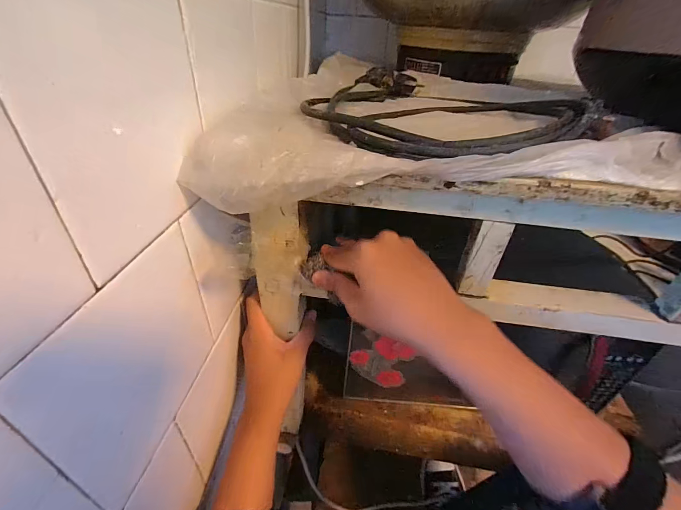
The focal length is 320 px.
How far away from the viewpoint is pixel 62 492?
176 mm

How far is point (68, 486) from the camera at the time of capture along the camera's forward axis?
0.179m

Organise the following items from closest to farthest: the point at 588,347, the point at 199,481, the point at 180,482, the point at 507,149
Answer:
the point at 507,149
the point at 180,482
the point at 199,481
the point at 588,347

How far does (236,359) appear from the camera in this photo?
405 mm

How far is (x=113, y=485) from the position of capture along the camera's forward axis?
213 mm

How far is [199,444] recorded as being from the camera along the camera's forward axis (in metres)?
0.332

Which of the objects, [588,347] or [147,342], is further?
[588,347]

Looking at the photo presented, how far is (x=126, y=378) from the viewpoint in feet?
0.700

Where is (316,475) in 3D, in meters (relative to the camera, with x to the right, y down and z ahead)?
(-0.063, 0.582, 0.847)

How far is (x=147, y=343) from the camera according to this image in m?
0.231

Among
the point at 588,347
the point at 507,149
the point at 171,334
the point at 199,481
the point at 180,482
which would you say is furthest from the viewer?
the point at 588,347

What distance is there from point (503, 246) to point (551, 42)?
2.680 ft

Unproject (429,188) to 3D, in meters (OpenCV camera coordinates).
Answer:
(0.068, -0.051, 0.243)

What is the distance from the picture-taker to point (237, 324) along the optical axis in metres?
0.395

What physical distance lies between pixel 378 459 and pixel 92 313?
0.853 metres

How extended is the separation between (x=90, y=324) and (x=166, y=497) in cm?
19.8

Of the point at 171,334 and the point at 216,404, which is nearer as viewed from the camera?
the point at 171,334

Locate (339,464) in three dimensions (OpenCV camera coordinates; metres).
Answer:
(-0.003, 0.558, 0.852)

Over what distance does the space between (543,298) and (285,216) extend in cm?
26.7

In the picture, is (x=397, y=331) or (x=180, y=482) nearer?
(x=397, y=331)

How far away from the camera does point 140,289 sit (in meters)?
0.217

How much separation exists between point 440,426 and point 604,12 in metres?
0.629

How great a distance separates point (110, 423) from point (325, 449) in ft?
2.616
